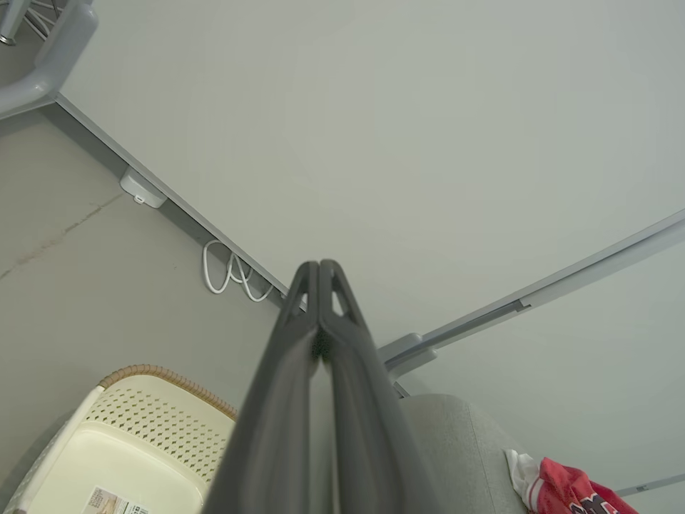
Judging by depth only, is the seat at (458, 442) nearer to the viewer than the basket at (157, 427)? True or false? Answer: false
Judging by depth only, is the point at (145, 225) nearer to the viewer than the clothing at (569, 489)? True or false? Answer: false
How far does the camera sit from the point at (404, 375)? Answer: 104.7 cm
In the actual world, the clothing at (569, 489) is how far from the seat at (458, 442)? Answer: 16.5 cm
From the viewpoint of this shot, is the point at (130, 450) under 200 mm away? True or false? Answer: false
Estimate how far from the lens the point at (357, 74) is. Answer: 57.6 cm
